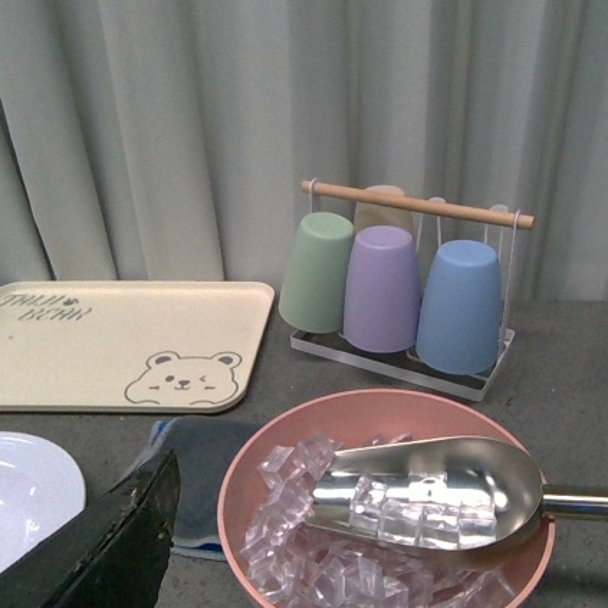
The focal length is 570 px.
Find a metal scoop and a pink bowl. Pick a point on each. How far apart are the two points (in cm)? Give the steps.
Metal scoop: at (462, 470), depth ≈ 36.0 cm
Pink bowl: at (352, 417), depth ≈ 43.1 cm
Difference across the image ≈ 7.3 cm
Depth difference = 43.1 − 36.0 = 7.1 cm
Straight-line distance = √(difference across the image² + depth difference²) = √(7.3² + 7.1²) = 10.2 cm
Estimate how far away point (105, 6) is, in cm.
58.8
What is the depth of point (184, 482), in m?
0.471
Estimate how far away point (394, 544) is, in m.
0.333
